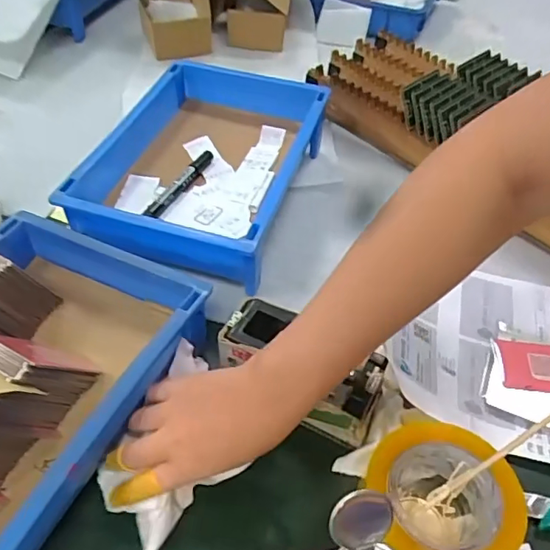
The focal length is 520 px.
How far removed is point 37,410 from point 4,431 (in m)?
0.03

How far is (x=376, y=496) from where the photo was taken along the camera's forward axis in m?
0.27

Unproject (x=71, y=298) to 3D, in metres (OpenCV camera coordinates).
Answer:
(-0.192, 0.022, 0.492)

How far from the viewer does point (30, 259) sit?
52.0cm

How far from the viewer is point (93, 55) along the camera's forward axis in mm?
837

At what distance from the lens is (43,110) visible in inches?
30.47

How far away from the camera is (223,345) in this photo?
428 mm

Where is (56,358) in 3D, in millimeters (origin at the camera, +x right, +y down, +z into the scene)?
(-175, 67, 415)

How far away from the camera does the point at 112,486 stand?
1.302 ft

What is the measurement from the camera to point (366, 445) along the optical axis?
43.1 centimetres

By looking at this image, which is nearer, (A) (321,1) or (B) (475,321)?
(B) (475,321)

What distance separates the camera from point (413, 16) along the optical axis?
90.7cm

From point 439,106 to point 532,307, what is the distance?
0.26 m

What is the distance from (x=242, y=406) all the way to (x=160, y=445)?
69 mm

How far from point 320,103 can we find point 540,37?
67.3cm

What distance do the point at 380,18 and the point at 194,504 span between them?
0.82 metres

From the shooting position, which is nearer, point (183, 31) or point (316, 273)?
point (316, 273)

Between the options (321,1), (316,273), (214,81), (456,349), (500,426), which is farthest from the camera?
(321,1)

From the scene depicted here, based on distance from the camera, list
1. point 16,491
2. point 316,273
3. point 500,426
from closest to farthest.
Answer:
point 16,491, point 500,426, point 316,273

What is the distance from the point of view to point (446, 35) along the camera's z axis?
3.266ft

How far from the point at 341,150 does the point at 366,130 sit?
0.04 metres

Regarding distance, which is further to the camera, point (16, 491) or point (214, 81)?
point (214, 81)

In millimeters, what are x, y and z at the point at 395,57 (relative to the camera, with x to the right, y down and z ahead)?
(171, -308, 759)
